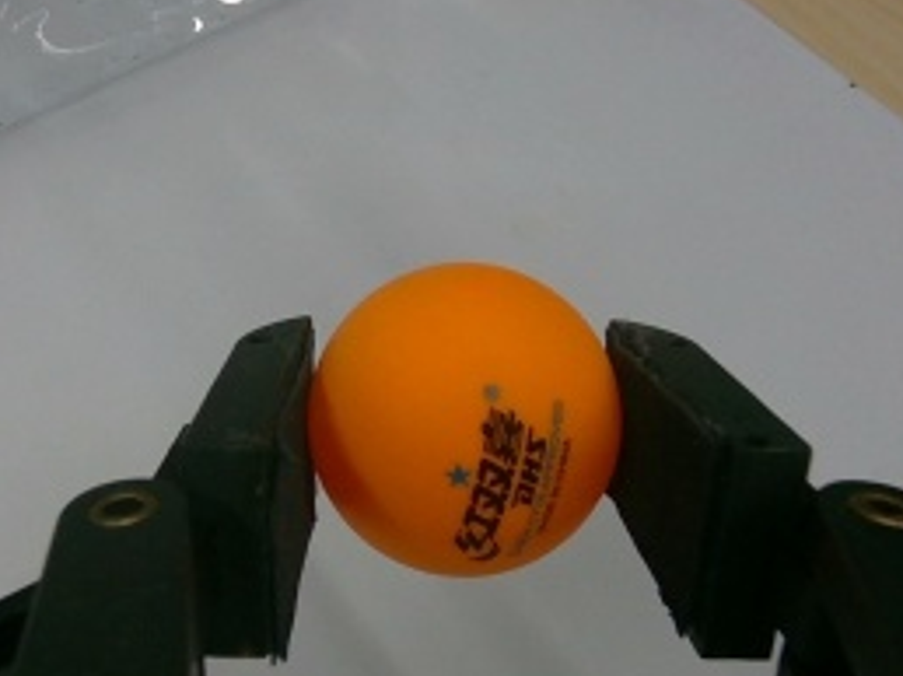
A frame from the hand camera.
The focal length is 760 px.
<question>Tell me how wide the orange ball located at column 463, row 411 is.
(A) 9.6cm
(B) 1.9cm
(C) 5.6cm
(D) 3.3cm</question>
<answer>(D) 3.3cm</answer>
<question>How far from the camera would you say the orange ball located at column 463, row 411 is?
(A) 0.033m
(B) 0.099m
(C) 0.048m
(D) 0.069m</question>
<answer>(D) 0.069m</answer>
